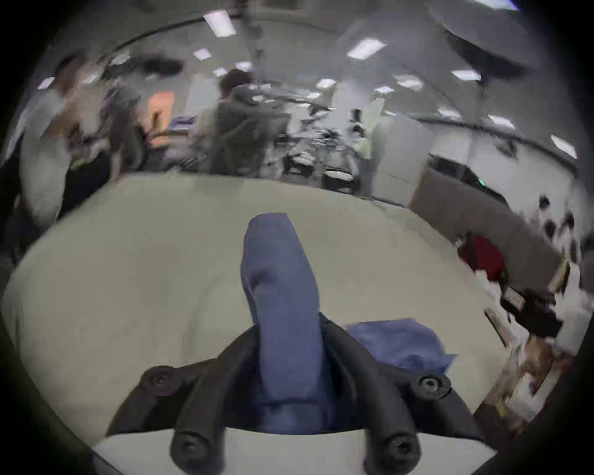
Range to the spot at pixel column 219, row 336? Round it.
Answer: 9 in
Range to the spot at pixel column 168, row 218? Round it.
Answer: 18 in
Range to the spot at pixel column 227, row 150? Round it.
Answer: 39 in
Range to the spot at pixel column 437, row 164? Round it.
Answer: 126 in
